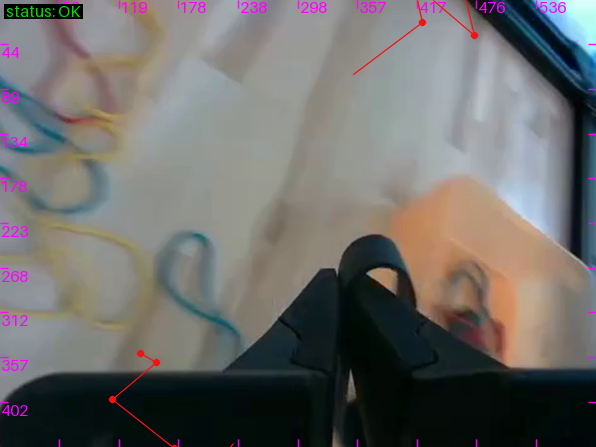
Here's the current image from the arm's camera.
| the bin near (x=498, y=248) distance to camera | 14.0 in |
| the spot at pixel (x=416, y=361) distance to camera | 2.4 in |
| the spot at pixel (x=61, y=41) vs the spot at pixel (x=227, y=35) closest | The spot at pixel (x=61, y=41) |
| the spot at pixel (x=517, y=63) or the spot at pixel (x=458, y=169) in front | The spot at pixel (x=458, y=169) |
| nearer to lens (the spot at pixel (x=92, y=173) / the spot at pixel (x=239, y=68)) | The spot at pixel (x=92, y=173) |
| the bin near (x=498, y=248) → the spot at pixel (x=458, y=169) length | 3.3 in |
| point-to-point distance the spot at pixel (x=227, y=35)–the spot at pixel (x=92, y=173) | 5.5 in |
